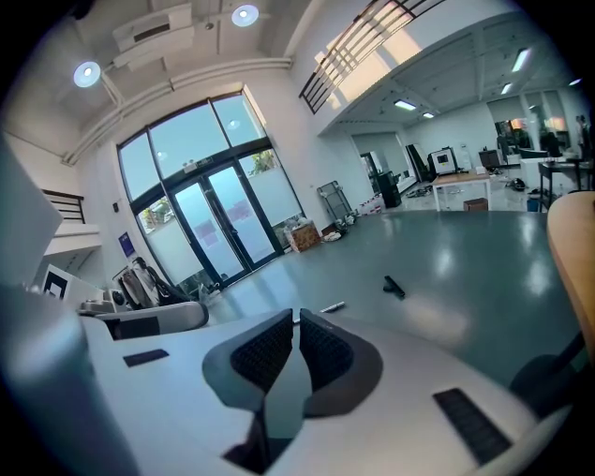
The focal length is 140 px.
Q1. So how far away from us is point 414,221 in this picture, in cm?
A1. 185.4 cm.

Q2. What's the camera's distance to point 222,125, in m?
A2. 2.483 m.

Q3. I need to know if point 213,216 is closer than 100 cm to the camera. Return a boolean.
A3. False

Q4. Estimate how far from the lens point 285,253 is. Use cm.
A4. 325.0 cm.

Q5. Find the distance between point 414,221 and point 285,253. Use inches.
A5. 103.3 in.

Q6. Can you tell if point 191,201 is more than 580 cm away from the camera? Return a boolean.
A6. False

